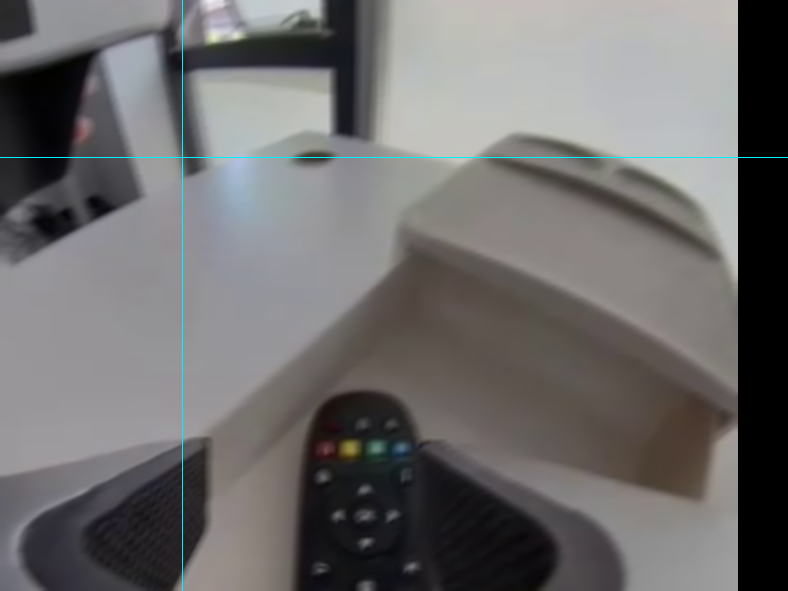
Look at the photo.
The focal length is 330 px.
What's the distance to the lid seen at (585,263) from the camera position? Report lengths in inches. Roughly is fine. 6 inches
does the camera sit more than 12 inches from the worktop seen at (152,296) no
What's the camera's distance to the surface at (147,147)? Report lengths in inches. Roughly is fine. 44 inches
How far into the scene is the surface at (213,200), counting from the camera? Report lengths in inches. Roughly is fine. 14 inches
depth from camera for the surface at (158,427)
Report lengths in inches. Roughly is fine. 6 inches
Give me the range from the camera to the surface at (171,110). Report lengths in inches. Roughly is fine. 45 inches
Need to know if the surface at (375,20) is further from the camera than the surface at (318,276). yes
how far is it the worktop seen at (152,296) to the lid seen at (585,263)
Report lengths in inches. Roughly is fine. 11 inches
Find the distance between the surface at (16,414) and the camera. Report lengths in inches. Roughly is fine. 5 inches
